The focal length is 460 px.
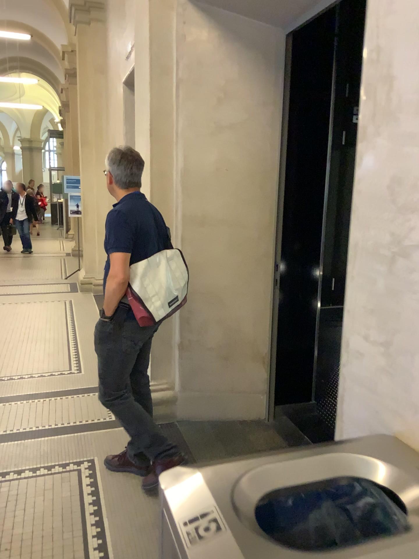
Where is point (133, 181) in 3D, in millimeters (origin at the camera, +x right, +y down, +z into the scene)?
(-388, -485, 2328)

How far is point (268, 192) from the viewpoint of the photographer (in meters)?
2.99

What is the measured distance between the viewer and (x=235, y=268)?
3074 mm

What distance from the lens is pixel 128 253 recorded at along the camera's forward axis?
86.8 inches

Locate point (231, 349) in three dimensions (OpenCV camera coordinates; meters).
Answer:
(0.14, 0.49, 3.18)

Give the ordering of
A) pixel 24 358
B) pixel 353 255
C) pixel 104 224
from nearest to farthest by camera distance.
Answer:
pixel 353 255 → pixel 104 224 → pixel 24 358

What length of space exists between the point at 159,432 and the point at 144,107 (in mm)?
1990

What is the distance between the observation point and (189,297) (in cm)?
308

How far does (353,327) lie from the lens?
125 centimetres

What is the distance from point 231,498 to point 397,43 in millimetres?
1031

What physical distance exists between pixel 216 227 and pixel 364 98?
189 cm

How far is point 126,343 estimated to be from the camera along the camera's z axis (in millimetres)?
2326

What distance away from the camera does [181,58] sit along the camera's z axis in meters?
2.83

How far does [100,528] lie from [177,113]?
2.33 metres

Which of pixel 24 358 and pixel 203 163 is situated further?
pixel 24 358

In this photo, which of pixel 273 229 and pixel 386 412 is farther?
pixel 273 229

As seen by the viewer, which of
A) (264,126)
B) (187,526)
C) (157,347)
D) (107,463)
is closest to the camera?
(187,526)

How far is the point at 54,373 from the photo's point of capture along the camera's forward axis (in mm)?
3969

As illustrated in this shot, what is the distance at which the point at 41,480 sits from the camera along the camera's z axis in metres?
2.53

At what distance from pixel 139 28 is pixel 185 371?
2284mm

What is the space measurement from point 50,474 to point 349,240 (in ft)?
7.17

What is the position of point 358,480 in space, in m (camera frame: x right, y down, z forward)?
(0.31, 0.42, 0.96)

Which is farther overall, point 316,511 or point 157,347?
point 157,347
